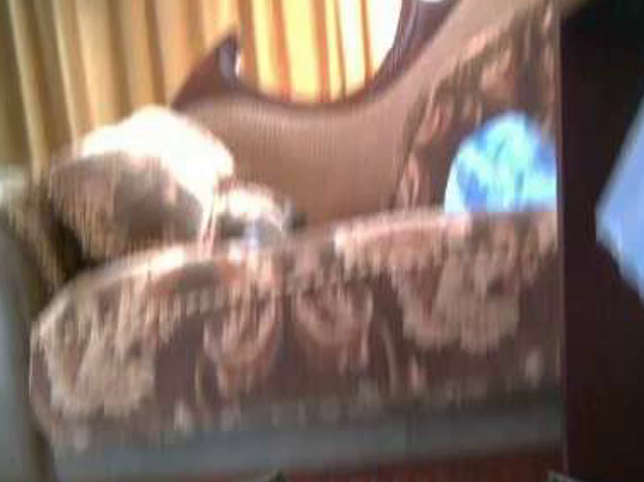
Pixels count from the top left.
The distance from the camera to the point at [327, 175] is 5.8 ft.
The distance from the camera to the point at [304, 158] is 5.9 ft.
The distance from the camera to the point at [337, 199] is 5.8 ft.
